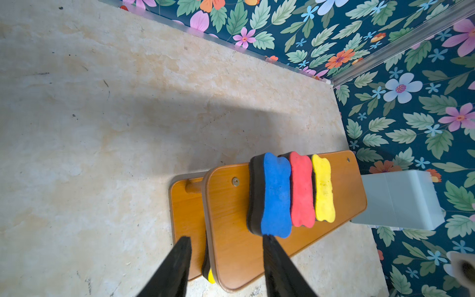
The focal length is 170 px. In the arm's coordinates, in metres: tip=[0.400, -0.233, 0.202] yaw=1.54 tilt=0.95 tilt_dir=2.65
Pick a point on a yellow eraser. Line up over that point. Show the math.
Yellow eraser: at (322, 168)
Going straight down, the gripper lands at: (162, 225)
Offset right in the picture ≈ 0.142 m
Offset up in the picture ≈ 0.062 m
Picture right, in the arm's axes = (cos(yaw), sin(yaw)) = (cos(1.54), sin(1.54)) = (0.031, 1.000)
Picture up, in the arm's axes = (-sin(yaw), cos(yaw)) = (-1.000, 0.031)
Move = offset right × picture right + offset up × picture up = 0.142 × (0.031, 1.000) + 0.062 × (-1.000, 0.031) = (-0.058, 0.144) m
New position = tip + move = (0.400, -0.233) + (-0.058, 0.144) = (0.342, -0.089) m
Distance to move = √((-0.058)² + 0.144²) = 0.155 m
Lined up before moving (within 0.02 m)? 0.155 ≥ 0.02, so no
